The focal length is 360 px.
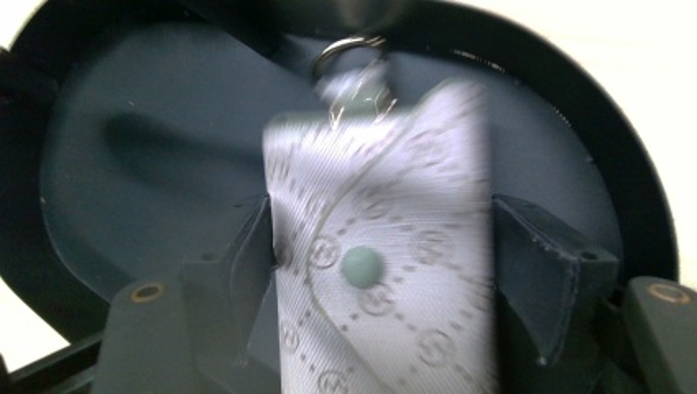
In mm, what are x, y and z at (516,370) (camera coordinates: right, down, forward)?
(40, 41, 84)

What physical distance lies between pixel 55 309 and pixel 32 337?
0.069 meters

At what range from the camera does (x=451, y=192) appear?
0.080 meters

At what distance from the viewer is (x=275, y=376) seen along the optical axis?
4.95 inches

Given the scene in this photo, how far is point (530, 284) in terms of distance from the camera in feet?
0.249

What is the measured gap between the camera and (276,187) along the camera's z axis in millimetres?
88

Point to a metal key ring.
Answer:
[349, 50]

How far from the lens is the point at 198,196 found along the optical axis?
160mm

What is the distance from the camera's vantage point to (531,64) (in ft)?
0.316

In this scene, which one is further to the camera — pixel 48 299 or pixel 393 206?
pixel 48 299

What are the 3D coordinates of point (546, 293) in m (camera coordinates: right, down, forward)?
(0.040, 0.019, 0.071)

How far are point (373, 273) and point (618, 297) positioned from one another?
0.048 meters

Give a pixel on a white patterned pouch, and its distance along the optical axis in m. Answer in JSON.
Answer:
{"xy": [378, 214], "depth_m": 0.083}

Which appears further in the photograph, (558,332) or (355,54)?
(355,54)

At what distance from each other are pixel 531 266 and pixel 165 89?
0.581ft

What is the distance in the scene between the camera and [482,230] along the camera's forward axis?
3.21 inches

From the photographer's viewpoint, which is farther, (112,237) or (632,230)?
(112,237)

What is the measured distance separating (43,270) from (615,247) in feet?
0.816

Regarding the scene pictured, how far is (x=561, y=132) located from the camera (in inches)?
4.09
